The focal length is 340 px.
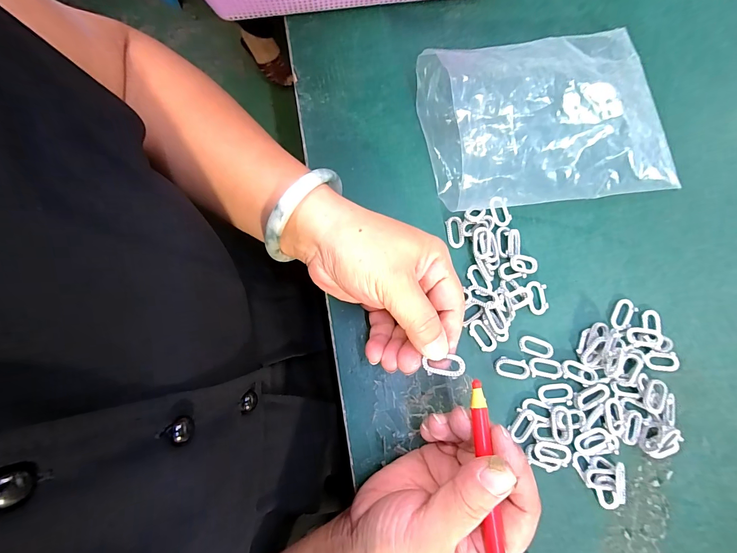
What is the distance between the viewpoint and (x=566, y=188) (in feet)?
0.838

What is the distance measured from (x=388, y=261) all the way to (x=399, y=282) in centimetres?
1.3

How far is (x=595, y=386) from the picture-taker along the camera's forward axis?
24.4 centimetres

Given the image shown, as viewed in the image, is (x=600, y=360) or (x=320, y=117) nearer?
(x=600, y=360)

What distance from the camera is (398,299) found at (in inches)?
7.26

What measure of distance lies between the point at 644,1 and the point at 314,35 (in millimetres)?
306

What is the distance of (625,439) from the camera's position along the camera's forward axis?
24.1 centimetres

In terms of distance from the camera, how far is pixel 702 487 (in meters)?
0.239

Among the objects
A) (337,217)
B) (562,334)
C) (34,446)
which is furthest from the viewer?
(562,334)

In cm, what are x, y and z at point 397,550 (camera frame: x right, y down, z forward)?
(1.4, 13.4, 16.6)

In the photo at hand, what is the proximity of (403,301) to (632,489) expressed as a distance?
0.219 m

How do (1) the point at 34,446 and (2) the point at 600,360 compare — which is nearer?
(1) the point at 34,446

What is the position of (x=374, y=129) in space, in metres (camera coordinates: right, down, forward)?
(0.005, -0.122, 0.282)

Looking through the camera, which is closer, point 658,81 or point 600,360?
point 600,360

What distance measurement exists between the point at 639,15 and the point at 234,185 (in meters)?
0.389

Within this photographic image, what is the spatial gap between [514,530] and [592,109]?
0.277m

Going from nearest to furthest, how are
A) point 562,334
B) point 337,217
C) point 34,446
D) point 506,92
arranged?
point 34,446 < point 337,217 < point 506,92 < point 562,334

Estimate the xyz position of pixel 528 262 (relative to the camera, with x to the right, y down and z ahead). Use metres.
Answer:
(0.123, -0.011, 0.262)

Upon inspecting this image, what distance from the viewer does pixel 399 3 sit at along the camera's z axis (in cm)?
30.1

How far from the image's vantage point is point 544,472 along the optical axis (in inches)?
9.42

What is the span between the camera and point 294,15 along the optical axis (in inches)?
11.61

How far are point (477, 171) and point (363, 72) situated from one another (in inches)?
5.49

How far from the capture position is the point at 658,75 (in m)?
0.298
